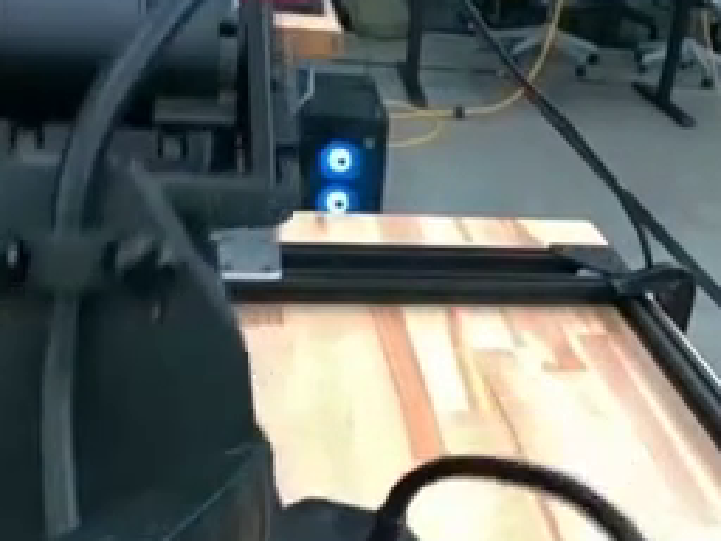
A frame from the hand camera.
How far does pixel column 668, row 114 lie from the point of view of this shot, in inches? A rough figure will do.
In camera coordinates, pixel column 668, row 114 has a depth of 185 inches.
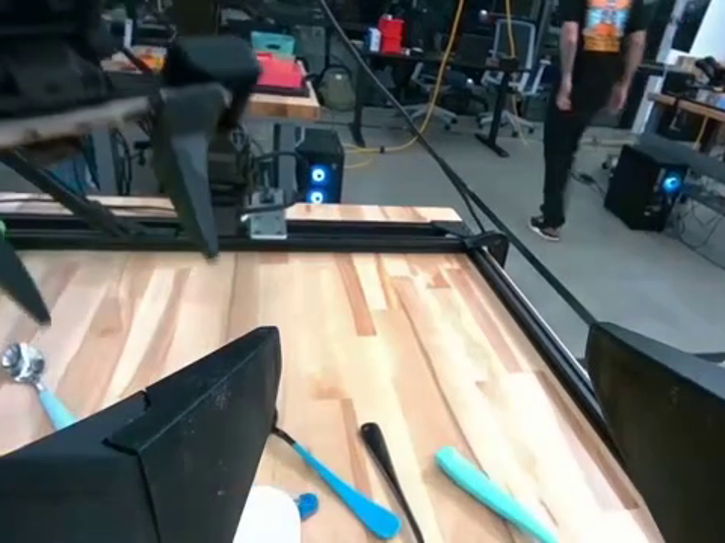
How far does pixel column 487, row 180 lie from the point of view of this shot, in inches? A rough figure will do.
In camera coordinates, pixel column 487, row 180 has a depth of 155 inches.
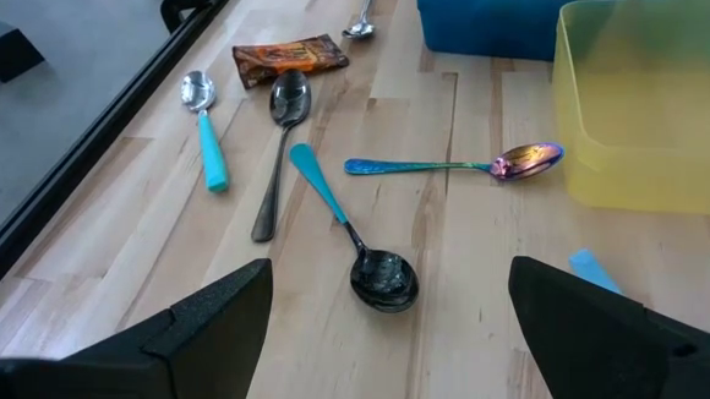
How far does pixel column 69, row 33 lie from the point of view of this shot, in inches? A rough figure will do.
In camera coordinates, pixel column 69, row 33 has a depth of 114 inches.
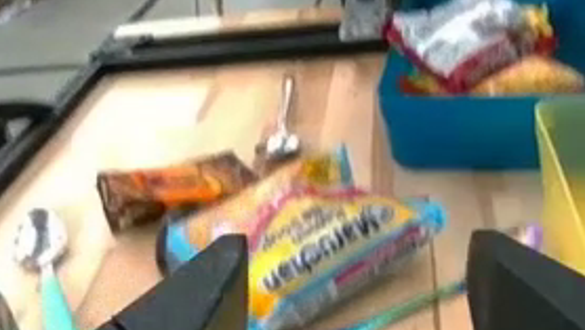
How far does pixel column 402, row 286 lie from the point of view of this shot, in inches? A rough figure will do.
In camera coordinates, pixel column 402, row 286 has a depth of 17 inches.
